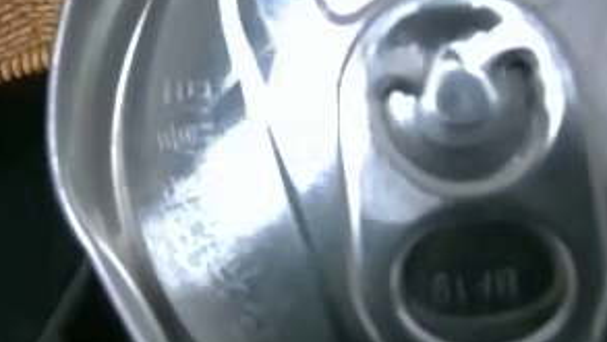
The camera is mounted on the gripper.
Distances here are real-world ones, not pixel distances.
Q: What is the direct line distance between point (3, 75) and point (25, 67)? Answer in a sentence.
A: The actual distance between point (3, 75) and point (25, 67) is close to 7mm.
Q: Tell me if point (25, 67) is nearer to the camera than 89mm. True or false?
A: False
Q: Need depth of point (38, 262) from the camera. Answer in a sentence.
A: Relative to the camera, point (38, 262) sits at a depth of 190mm.
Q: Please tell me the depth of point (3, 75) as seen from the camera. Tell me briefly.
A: In this image, the depth of point (3, 75) is roughly 192mm.
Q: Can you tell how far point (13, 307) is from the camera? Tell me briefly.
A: From the viewpoint of this photo, point (13, 307) is 189mm away.
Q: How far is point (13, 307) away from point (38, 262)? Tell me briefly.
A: Point (13, 307) and point (38, 262) are 14mm apart.
